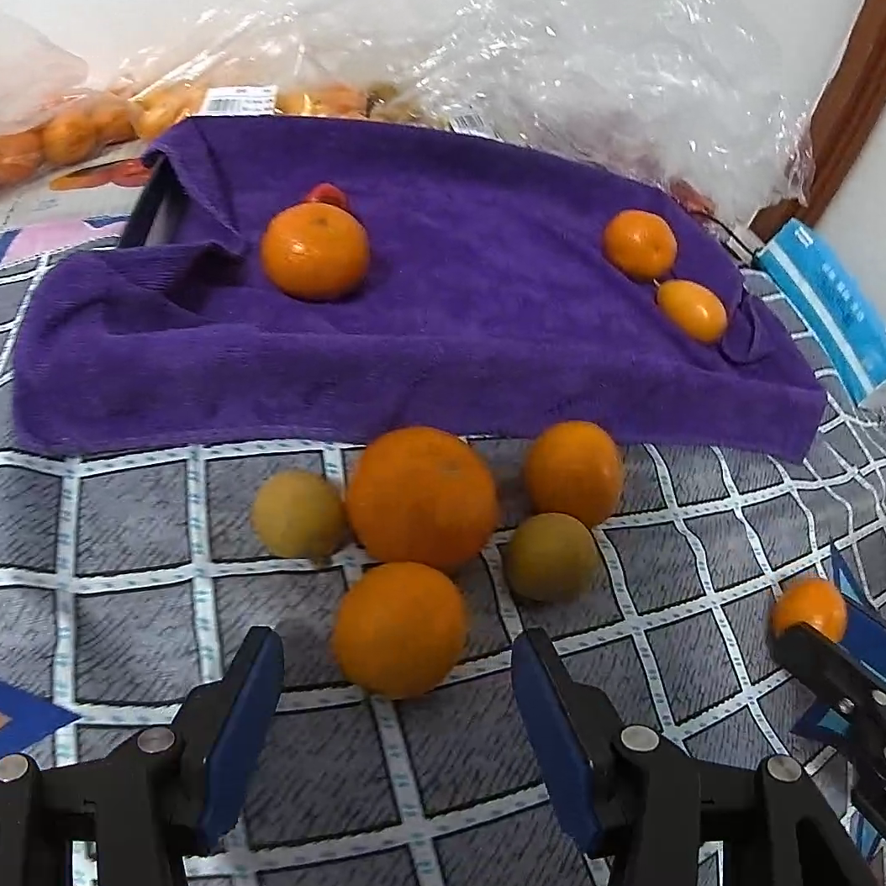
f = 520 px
Width-wise, the round orange fruit at <399, 635> comes in at 1.2 inches.
The distance from the camera to the purple towel-lined tray at <493, 319> comes out to 8.1 inches.
